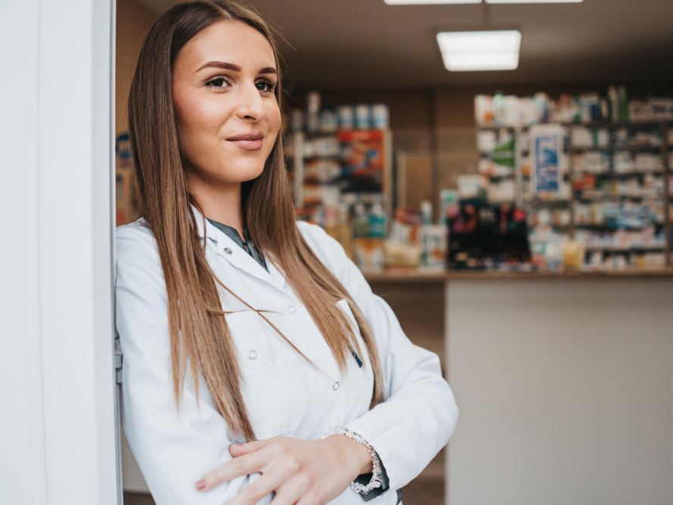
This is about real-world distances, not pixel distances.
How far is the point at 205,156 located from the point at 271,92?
17cm

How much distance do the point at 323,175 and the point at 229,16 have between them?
4498mm

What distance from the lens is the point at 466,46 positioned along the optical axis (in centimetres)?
406

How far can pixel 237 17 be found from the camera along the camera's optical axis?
906 mm

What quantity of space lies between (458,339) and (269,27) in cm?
212

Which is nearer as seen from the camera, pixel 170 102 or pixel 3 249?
pixel 3 249

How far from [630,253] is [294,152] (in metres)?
3.38

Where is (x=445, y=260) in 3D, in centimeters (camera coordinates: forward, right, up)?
(371, 71, -5)

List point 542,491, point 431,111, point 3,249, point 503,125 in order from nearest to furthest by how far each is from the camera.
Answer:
point 3,249 → point 542,491 → point 503,125 → point 431,111

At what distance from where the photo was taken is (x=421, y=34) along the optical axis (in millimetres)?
4887

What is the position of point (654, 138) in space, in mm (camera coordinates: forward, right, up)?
(5286, 2934, 1055)

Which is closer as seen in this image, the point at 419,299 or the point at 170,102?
the point at 170,102

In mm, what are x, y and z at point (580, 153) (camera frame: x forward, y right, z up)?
(5529, 2361, 957)

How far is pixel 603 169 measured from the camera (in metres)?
5.40

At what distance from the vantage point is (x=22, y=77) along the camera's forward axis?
1.99 ft

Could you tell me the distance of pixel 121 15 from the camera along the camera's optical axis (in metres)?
1.03

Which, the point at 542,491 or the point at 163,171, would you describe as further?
the point at 542,491

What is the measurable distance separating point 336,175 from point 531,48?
2.24 meters

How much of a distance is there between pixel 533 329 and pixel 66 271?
2.57m

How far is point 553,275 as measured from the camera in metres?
2.82

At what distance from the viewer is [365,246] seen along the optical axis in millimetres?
3669

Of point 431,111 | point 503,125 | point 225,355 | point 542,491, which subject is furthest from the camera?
point 431,111

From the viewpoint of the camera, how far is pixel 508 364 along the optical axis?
2.83 metres
